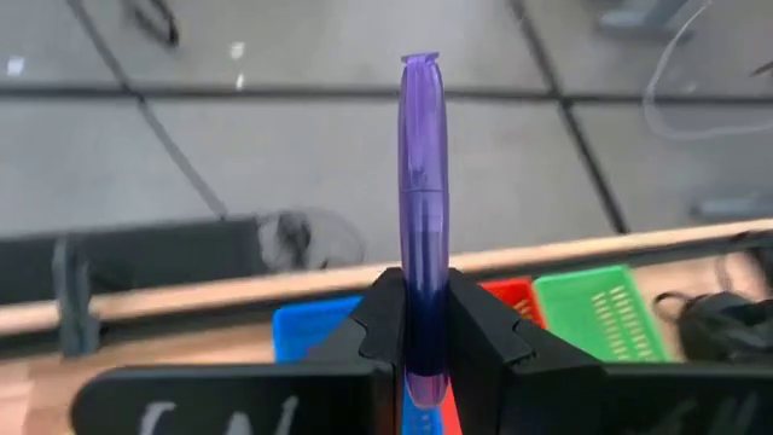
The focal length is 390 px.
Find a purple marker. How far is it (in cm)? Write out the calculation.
Pixel: (423, 183)
Edge pixels: (420, 54), (429, 408)
Size in the image = √((429 − 420)² + (408 − 54)²) = 354 px
True size ≈ 8.6 cm
Distance = focal length × true size ÷ size in the image = 390 × 8.6 ÷ 354 = 9.5 cm
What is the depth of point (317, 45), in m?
1.69
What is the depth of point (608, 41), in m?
2.23
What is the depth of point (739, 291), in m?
0.48
